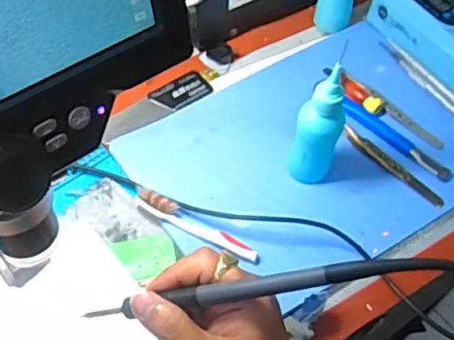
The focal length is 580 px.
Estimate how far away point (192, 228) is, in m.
0.452
